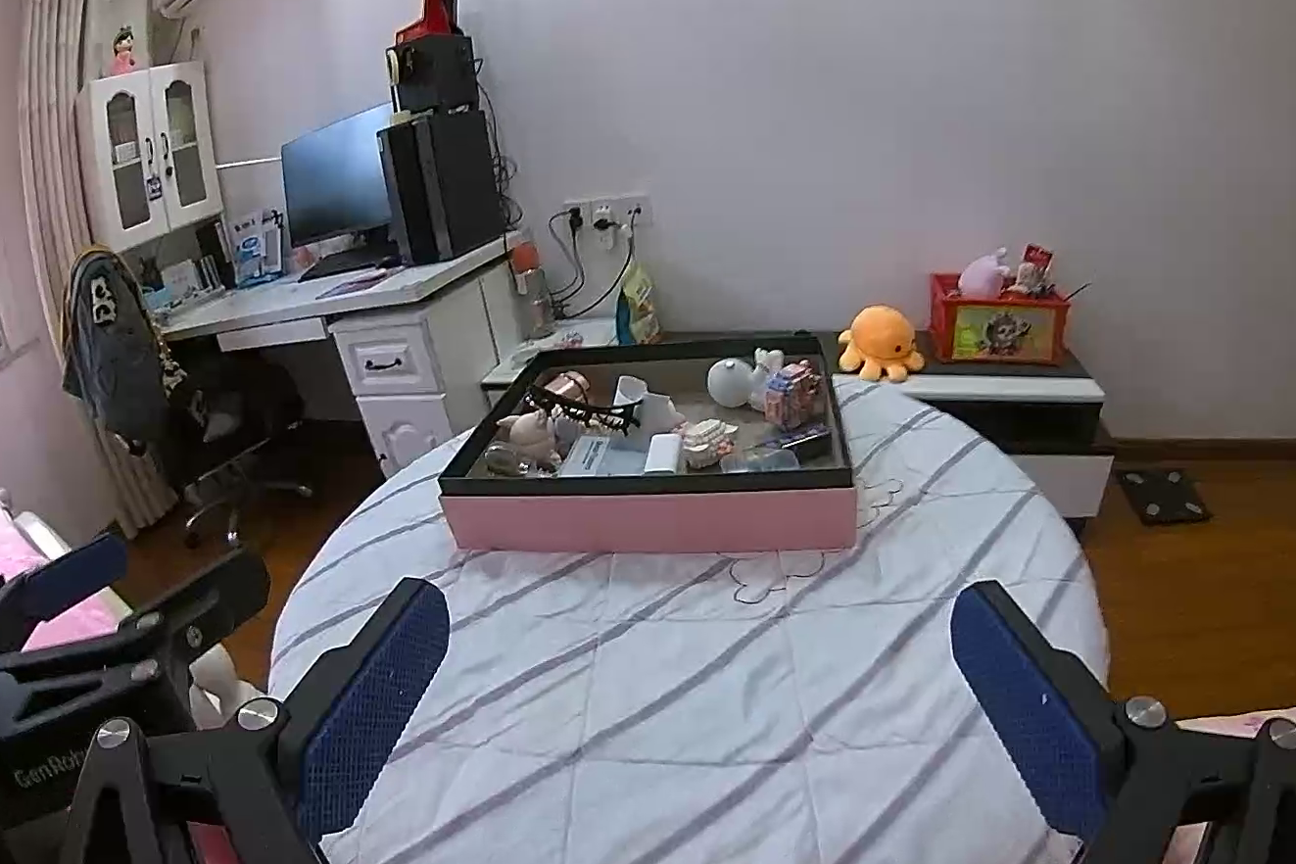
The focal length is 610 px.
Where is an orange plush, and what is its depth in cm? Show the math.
Position in the image: (879, 343)
Edge pixels: (843, 343), (914, 343)
Span in pixels = 914 - 843 = 71 px
Physical span ≈ 16.0 cm
Distance = focal length × physical span / span in pixels = 610 × 16.0 / 71 = 137.5 cm
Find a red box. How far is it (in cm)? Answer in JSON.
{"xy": [1003, 330], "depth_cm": 127.1}
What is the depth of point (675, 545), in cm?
38.8
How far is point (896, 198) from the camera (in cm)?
139.5
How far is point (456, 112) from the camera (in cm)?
129.1
